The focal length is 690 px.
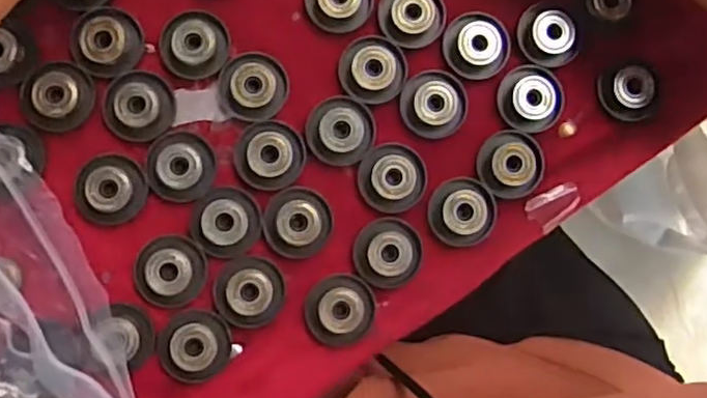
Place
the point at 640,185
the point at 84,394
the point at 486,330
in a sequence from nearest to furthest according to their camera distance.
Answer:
the point at 84,394 < the point at 486,330 < the point at 640,185

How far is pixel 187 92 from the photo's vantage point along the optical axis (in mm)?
336

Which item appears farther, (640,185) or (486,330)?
(640,185)

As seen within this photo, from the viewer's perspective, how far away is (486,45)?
0.334 m

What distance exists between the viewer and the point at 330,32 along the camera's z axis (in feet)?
1.107

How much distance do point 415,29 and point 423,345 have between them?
0.204 m

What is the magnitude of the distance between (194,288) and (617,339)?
0.985ft

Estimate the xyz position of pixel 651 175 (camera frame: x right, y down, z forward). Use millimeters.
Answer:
(380, -31, 873)

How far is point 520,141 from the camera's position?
33.9 centimetres

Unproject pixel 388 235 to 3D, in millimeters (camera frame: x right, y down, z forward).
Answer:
(17, 17, 334)

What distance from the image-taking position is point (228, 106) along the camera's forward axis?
33.5 cm

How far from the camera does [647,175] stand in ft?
2.897

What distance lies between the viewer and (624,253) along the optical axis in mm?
1157

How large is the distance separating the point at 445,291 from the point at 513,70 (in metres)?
0.116

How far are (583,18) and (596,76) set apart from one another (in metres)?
0.030

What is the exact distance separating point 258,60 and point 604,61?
17.2 centimetres

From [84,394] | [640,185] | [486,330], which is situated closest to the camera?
[84,394]

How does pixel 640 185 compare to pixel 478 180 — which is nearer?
pixel 478 180

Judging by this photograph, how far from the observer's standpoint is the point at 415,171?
1.106 ft

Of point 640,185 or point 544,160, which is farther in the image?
point 640,185

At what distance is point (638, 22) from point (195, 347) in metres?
0.268

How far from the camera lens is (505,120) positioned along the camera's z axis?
34.2 cm

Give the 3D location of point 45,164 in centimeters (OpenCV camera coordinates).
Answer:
(-14.5, -1.7, 33.1)
